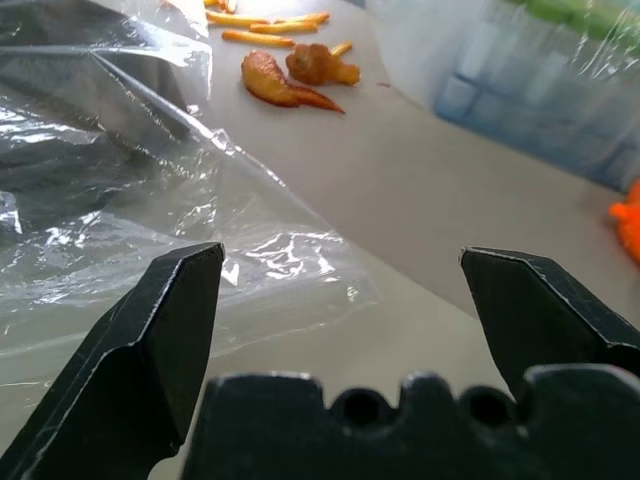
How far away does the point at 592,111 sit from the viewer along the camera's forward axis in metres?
0.300

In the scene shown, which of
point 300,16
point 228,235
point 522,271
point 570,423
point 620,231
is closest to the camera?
point 570,423

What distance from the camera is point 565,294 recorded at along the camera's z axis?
0.214 ft

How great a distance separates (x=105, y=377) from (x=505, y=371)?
74 millimetres

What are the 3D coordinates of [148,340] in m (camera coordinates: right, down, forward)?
(-0.024, 0.015, 0.058)

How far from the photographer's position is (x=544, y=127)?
32.3cm

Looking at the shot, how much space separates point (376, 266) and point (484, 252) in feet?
0.435

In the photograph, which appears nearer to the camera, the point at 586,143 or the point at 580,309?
the point at 580,309

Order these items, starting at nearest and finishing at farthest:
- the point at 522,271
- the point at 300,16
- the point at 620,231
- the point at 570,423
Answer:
the point at 570,423 < the point at 522,271 < the point at 620,231 < the point at 300,16

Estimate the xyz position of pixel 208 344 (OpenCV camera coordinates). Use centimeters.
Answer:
(-2.3, 2.3, 8.6)

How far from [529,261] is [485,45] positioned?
0.288 meters

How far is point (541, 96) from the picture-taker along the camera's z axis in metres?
0.308

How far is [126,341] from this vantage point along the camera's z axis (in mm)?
57

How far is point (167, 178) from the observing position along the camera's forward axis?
229 millimetres

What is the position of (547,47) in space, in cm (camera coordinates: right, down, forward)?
(17.2, -14.1, 28.6)

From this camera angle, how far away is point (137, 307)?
63mm

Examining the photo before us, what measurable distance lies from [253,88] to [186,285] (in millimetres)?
273

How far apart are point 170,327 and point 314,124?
26.8 centimetres

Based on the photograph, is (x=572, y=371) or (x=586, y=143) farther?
(x=586, y=143)

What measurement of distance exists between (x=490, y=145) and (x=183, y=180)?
0.871ft

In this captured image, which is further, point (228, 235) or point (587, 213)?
point (587, 213)

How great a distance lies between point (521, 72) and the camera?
0.991 ft

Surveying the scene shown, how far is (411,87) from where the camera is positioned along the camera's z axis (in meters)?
0.344
